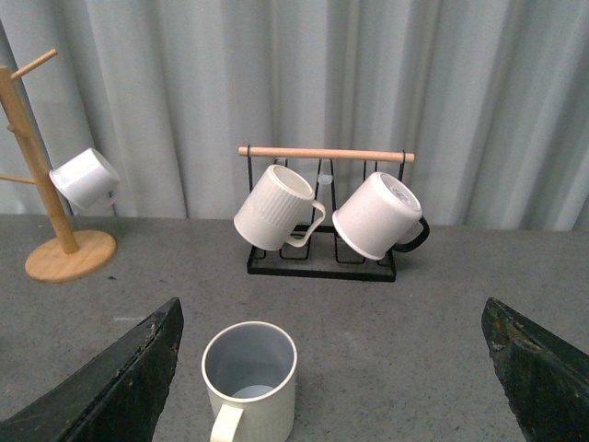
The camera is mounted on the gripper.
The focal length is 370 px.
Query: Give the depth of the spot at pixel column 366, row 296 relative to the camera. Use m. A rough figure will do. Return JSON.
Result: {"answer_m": 0.52}
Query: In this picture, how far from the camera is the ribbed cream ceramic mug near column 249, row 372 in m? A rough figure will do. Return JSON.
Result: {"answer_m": 0.38}
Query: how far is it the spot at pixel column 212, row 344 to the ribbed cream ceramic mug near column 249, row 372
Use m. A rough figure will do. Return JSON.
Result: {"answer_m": 0.08}
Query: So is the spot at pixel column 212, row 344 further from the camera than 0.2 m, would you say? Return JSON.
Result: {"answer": true}
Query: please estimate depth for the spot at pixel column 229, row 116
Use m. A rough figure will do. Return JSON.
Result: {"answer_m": 0.59}
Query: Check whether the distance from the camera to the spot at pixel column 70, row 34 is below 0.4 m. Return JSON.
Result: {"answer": false}
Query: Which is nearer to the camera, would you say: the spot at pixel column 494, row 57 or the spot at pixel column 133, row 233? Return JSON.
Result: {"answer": "spot at pixel column 494, row 57"}
